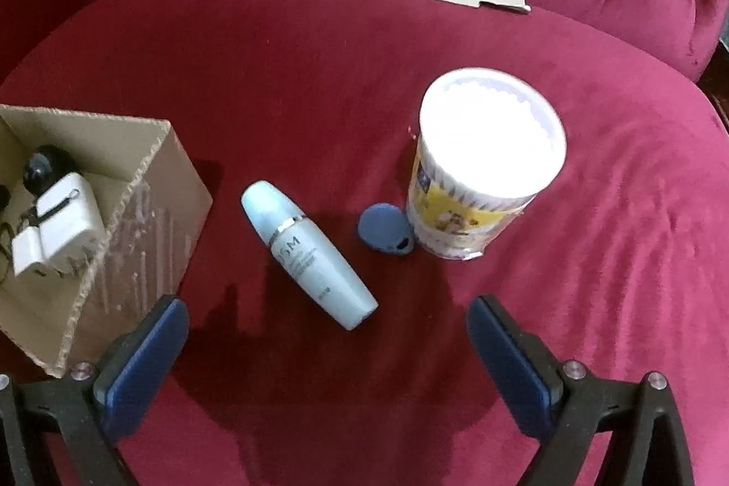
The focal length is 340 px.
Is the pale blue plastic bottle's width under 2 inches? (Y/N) Y.
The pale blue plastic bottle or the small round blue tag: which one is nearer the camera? The pale blue plastic bottle.
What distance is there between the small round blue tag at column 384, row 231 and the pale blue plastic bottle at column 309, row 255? 2 inches.
